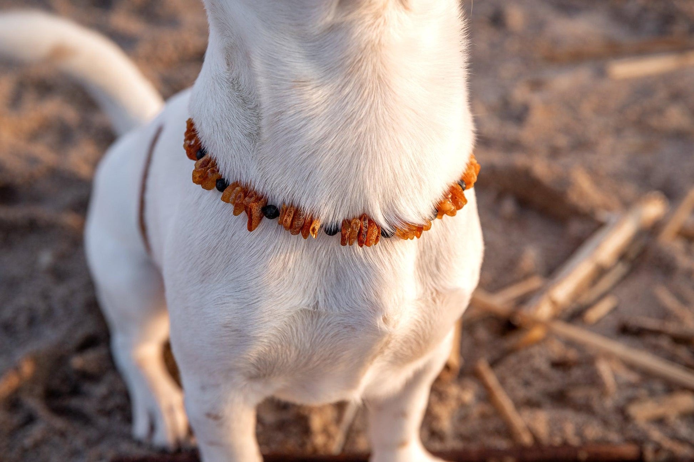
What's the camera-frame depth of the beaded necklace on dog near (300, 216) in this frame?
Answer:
34.5 centimeters
